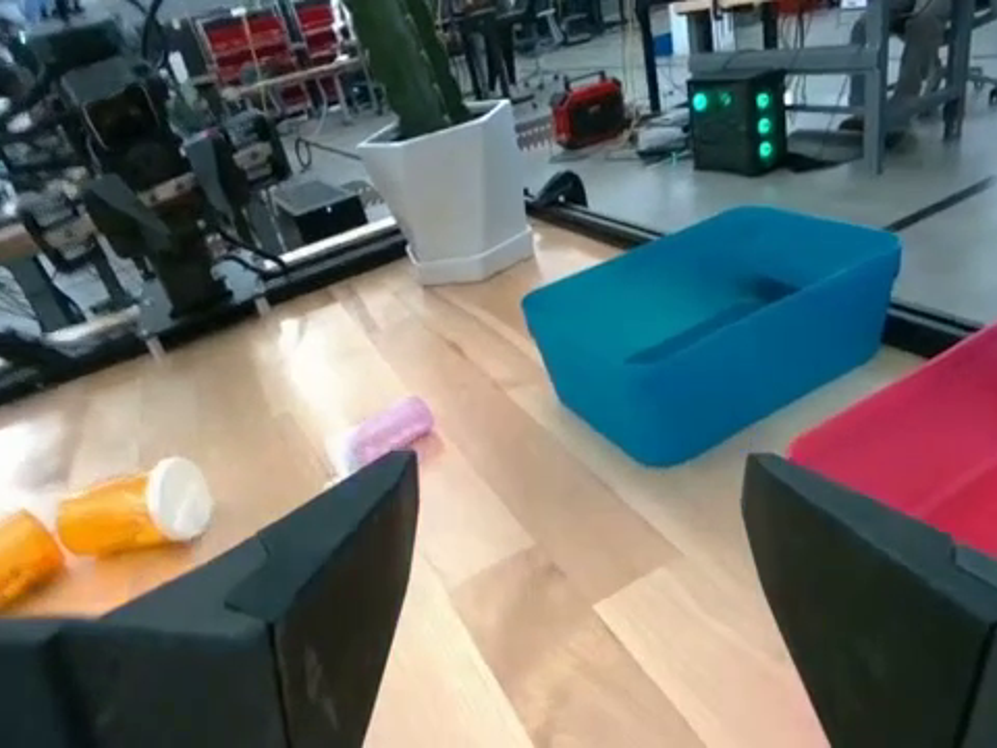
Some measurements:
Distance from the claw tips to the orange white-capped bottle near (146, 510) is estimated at 13 inches.
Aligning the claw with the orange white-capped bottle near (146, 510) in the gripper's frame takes 9 inches left and 6 inches down.
